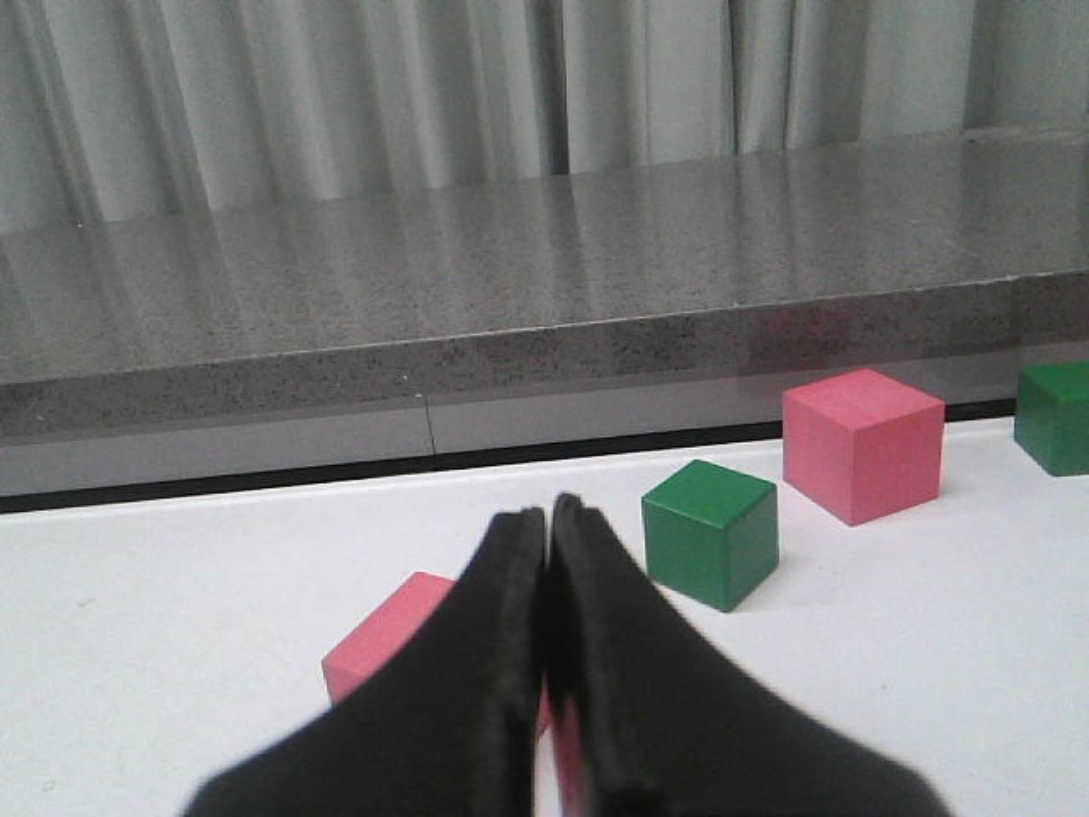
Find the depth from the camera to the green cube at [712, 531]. about 39.1 cm
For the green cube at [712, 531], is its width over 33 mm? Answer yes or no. yes
